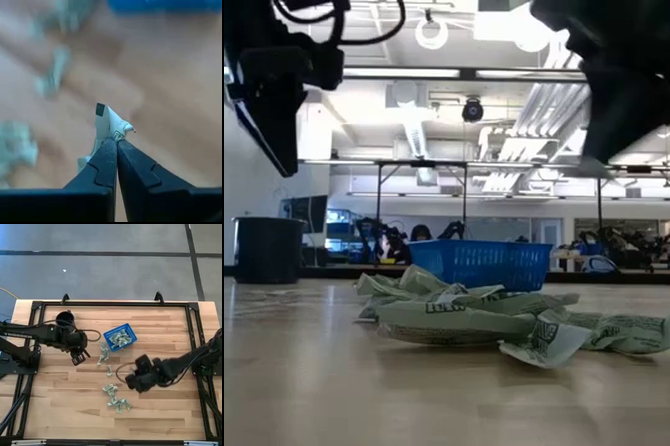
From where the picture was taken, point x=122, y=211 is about 19.7 centimetres away.
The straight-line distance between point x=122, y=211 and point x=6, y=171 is 13.7 centimetres.
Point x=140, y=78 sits 22.1 centimetres from the camera.
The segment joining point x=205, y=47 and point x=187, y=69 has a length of 3.1 centimetres.
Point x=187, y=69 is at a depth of 21.5 centimetres.
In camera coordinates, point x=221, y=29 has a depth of 21.9 centimetres.
